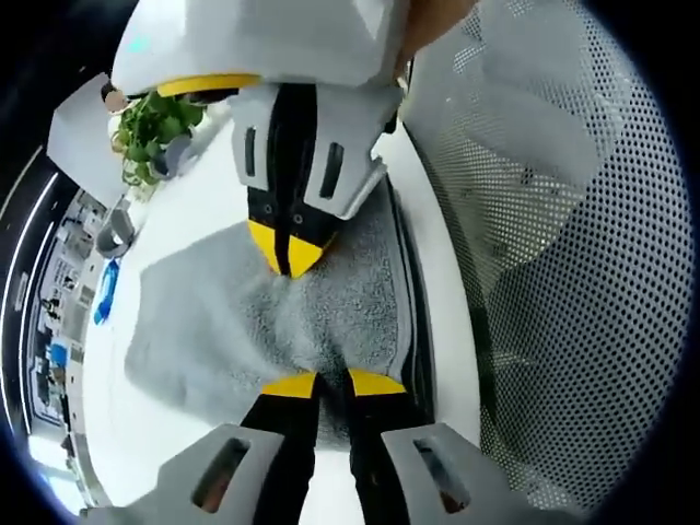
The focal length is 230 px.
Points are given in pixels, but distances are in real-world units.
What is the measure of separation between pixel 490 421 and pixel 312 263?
14.1 cm

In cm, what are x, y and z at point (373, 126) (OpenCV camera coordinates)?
(1.1, -5.2, 7.4)

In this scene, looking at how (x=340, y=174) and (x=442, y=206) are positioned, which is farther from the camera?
(x=442, y=206)

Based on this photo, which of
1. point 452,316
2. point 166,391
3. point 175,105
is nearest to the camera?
point 452,316

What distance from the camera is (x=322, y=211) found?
111mm

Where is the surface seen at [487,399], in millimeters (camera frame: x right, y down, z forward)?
(80, 74, 94)

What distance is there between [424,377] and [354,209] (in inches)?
3.80

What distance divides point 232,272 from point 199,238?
0.13 meters

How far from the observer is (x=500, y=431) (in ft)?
0.26

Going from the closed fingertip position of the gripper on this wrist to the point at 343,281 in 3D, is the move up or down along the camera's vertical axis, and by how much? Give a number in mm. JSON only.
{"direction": "up", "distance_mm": 41}

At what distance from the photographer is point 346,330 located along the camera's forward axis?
0.410 ft

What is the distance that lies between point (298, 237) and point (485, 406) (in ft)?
0.47

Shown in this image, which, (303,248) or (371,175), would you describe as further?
(303,248)

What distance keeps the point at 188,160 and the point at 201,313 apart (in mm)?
506

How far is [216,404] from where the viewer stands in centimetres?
13.3

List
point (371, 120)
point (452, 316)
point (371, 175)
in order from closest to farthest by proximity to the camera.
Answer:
point (371, 120) → point (371, 175) → point (452, 316)

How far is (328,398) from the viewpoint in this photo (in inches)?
4.34

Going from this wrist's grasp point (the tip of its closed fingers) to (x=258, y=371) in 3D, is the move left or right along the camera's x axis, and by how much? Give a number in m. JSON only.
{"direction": "left", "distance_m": 0.050}

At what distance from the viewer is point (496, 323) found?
0.359 feet

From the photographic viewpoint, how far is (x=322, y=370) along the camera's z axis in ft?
0.39

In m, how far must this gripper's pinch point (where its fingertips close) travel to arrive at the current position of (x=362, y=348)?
0.02

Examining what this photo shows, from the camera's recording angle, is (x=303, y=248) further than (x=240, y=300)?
No

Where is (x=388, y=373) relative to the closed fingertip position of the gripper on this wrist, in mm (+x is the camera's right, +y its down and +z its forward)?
(26, 5, -15)

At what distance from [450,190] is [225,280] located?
0.19m

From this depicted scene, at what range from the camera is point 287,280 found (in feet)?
0.51

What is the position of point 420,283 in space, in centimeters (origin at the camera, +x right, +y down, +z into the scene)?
(4.8, 1.1, 13.6)

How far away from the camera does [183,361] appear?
156 millimetres
